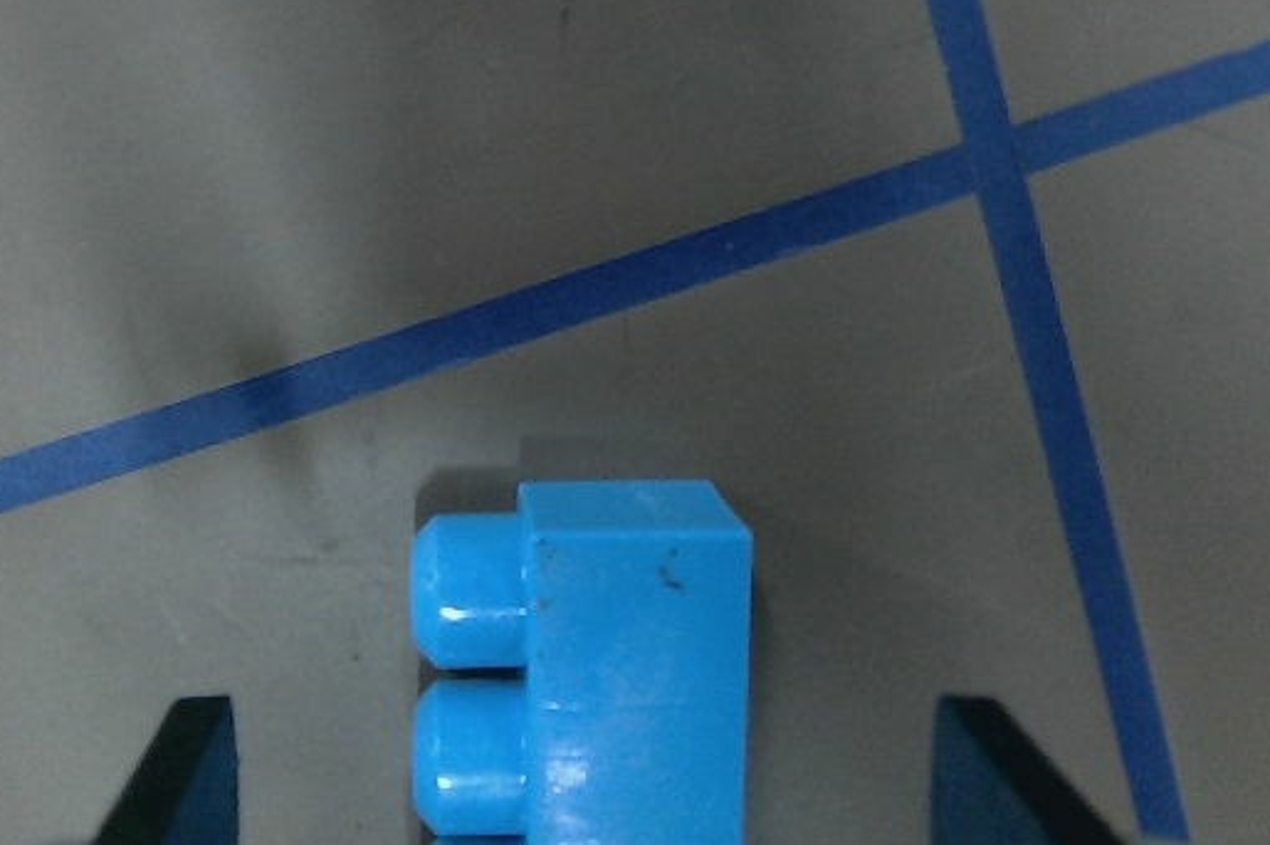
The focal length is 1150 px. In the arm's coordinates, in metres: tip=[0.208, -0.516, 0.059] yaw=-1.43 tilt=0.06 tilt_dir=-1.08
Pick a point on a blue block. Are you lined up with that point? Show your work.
Blue block: pixel (586, 769)
Where the gripper would land: (568, 632)
Offset right in the image ≈ 0.003 m
Offset up in the image ≈ -0.025 m
Image right, in the arm's axes = (cos(yaw), sin(yaw)) = (cos(-1.43), sin(-1.43)) = (0.140, -0.990)
Image up, in the arm's axes = (-sin(yaw), cos(yaw)) = (0.990, 0.140)
Move = offset right × image right + offset up × image up = 0.003 × (0.140, -0.990) + (-0.025) × (0.990, 0.140) = (-0.024, -0.006) m
New position = tip + move = (0.208, -0.516) + (-0.024, -0.006) = (0.184, -0.522) m
Length of the move = √((-0.024)² + (-0.006)²) = 0.025 m
Lined up (within 0.02 m)? 0.025 ≥ 0.02, so no
